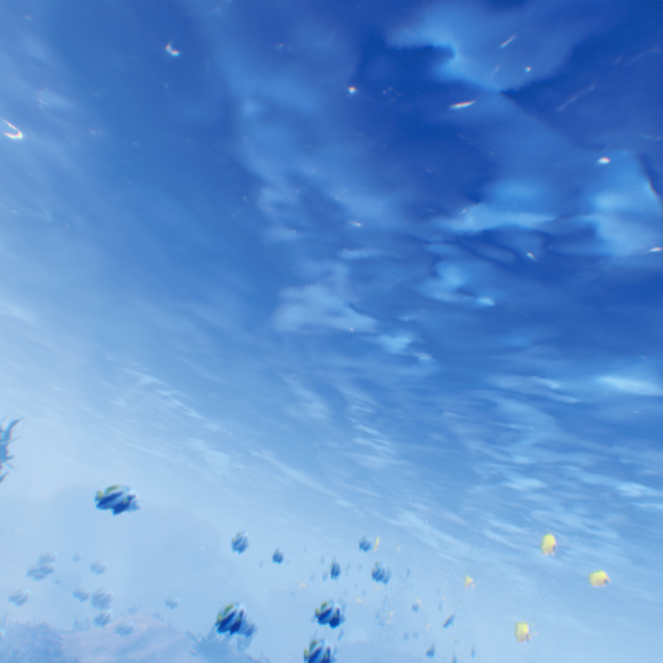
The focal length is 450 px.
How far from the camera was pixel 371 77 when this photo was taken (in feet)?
24.4

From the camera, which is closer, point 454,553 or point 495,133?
point 495,133

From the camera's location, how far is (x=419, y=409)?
1542cm

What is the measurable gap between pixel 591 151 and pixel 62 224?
13701 millimetres

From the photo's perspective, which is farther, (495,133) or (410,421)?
(410,421)

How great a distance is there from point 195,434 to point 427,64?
25.6 m

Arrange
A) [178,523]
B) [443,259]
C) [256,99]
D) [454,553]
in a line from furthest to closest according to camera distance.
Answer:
1. [178,523]
2. [454,553]
3. [443,259]
4. [256,99]

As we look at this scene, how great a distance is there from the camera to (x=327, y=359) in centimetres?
1489

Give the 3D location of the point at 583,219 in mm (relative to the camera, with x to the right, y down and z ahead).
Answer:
(4345, -1886, 8002)

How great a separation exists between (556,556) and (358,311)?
2034cm

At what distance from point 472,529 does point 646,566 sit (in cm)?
811

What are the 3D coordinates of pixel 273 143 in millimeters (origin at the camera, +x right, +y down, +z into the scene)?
(-1104, -3523, 9038)

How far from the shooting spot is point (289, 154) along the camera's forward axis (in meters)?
9.11

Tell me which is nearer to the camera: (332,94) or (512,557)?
(332,94)

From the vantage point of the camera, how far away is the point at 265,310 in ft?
45.3

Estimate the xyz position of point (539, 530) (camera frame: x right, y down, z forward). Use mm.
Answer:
(10095, 9736, 21007)

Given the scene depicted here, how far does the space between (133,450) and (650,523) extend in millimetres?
37919

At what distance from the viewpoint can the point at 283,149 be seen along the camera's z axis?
906 cm

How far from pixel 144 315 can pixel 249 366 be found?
424cm

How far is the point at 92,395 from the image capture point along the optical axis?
2884cm

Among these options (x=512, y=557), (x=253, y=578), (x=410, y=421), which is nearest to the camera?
(x=410, y=421)

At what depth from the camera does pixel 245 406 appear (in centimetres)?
2102

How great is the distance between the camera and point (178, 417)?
2635 cm
